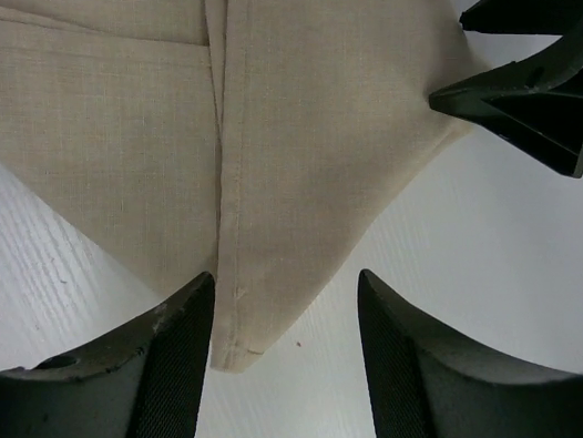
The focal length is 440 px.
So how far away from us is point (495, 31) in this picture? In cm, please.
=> 23 cm from the camera.
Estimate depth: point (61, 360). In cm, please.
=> It's 8 cm away.
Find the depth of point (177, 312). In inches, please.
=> Close to 4 in.
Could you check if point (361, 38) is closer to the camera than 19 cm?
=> no
